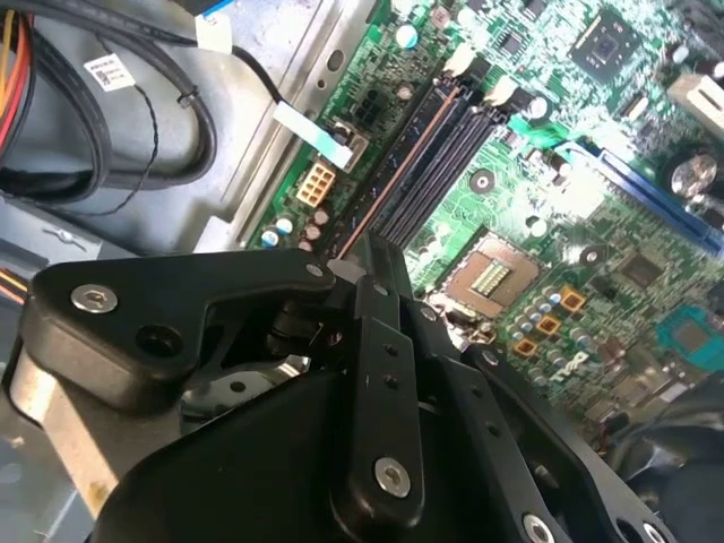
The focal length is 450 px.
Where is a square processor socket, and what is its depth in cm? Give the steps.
Pixel: (496, 272)
Endpoints: (467, 306), (515, 250)
Size in the image = sqrt((515 - 467)^2 + (306 - 250)^2) = 74 px
Physical size ≈ 3.9 cm
Depth = focal length * physical size / size in the image = 450 * 3.9 / 74 = 23.7 cm
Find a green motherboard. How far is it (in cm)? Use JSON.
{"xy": [557, 248], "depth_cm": 22.9}
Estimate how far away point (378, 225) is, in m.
0.218
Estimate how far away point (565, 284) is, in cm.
23.9
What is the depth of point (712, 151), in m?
0.203
